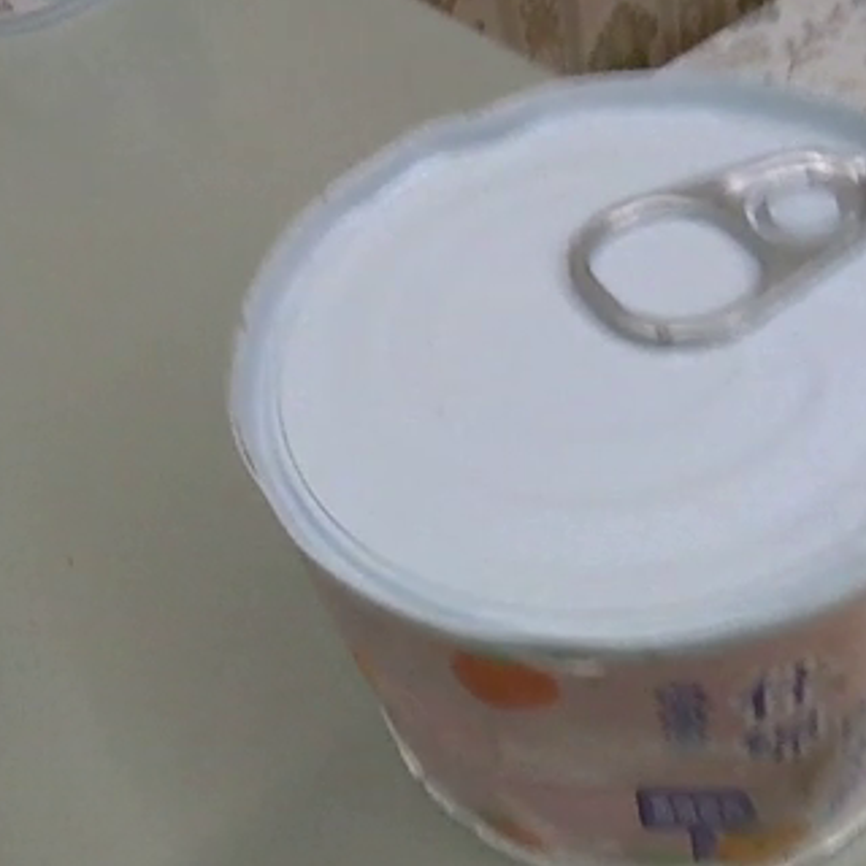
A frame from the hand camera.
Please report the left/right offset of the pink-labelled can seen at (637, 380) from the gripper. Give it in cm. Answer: 2.4 cm right
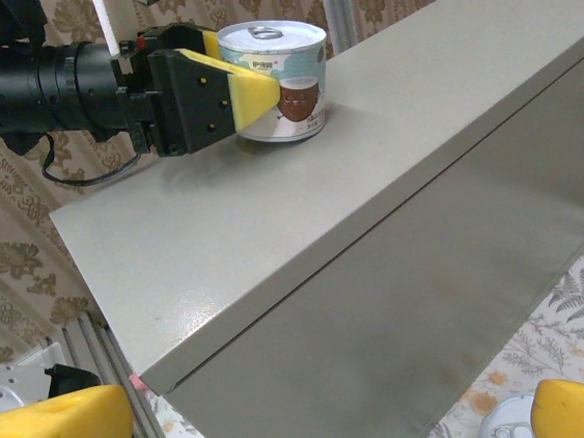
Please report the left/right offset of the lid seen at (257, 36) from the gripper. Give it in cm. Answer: 4.6 cm left
